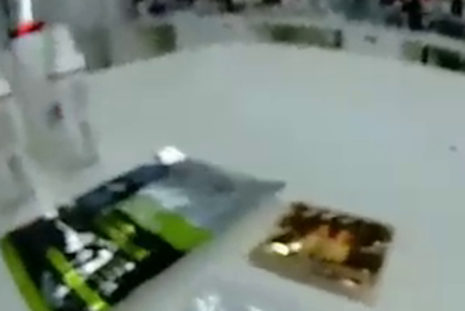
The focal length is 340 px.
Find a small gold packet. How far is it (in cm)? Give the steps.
Pixel: (333, 251)
Edges: (275, 230), (382, 265)
Span in pixels = √((382 − 275)² + (265 − 230)²) = 113 px
Physical span ≈ 6.2 cm
Depth = focal length × physical span ÷ span in pixels = 340 × 6.2 ÷ 113 = 18.7 cm
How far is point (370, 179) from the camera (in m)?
0.242
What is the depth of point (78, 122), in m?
0.233
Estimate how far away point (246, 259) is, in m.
0.169
